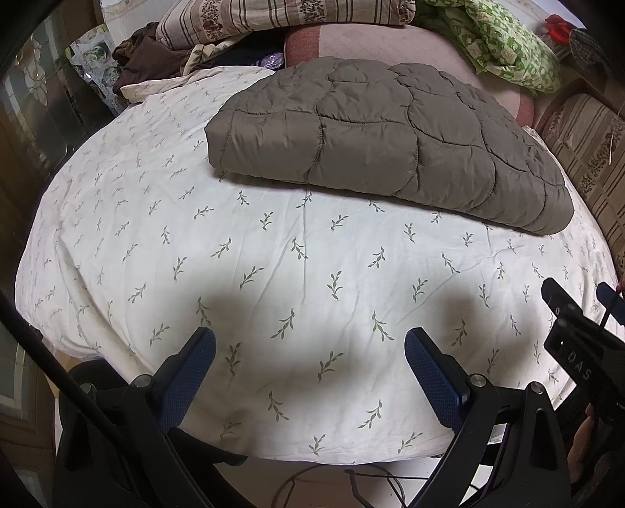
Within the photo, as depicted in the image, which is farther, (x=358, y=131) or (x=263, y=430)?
(x=358, y=131)

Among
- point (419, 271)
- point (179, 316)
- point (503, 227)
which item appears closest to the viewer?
point (179, 316)

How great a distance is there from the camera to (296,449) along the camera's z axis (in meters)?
0.152

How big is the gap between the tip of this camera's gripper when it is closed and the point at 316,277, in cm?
8.5

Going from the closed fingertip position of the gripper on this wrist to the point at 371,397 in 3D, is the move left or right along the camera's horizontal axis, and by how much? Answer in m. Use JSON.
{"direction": "right", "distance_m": 0.048}

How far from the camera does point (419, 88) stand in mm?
224

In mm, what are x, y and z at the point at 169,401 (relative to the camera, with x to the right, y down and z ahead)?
(-48, 48, 61)

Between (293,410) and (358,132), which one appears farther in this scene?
(358,132)

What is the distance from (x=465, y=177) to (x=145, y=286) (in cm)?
34.7

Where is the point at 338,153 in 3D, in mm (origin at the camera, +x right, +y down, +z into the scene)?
(26, -103, 212)

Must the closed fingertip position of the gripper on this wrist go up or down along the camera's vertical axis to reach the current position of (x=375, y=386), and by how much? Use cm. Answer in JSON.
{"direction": "down", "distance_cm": 6.3}

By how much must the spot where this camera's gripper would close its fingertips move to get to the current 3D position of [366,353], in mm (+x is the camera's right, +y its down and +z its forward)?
(44, 38, 48)

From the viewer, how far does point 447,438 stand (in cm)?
13.9

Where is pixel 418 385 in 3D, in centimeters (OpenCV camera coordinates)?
(8.7, 10.1, 16.3)

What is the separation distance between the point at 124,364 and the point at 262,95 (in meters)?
0.319

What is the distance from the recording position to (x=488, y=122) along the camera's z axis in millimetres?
211

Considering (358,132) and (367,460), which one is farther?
(358,132)

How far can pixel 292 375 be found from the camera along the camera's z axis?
17.2 cm

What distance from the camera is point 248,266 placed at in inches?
8.64

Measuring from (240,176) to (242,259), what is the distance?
5.09 inches

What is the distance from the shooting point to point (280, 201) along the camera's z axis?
0.267 meters

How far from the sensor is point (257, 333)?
18.7 centimetres

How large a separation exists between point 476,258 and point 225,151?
29.8cm

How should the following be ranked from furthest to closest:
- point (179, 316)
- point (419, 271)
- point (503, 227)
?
point (503, 227)
point (419, 271)
point (179, 316)

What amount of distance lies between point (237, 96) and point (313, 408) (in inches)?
13.61

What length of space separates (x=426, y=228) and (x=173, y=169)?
353 millimetres

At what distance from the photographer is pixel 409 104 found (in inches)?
8.07
